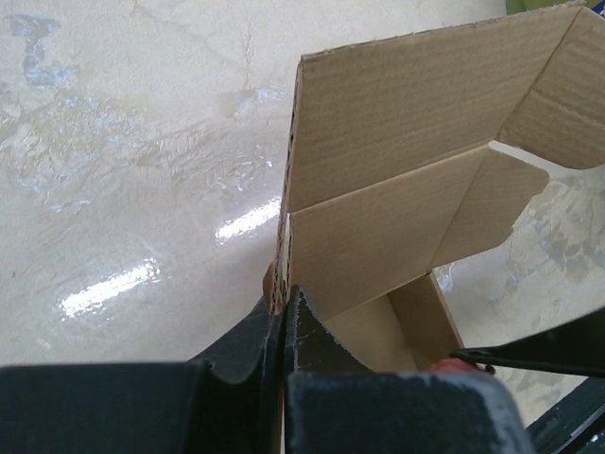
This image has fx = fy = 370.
**Question:** Find the distance between point (x=264, y=236) and the camera.
**Answer:** Roughly 279 mm.

**Question:** What depth would a depth sensor at the camera report for point (x=447, y=16)?
**Answer:** Roughly 341 mm.

**Question:** Let me know the depth of point (x=48, y=105).
**Answer:** Roughly 257 mm.

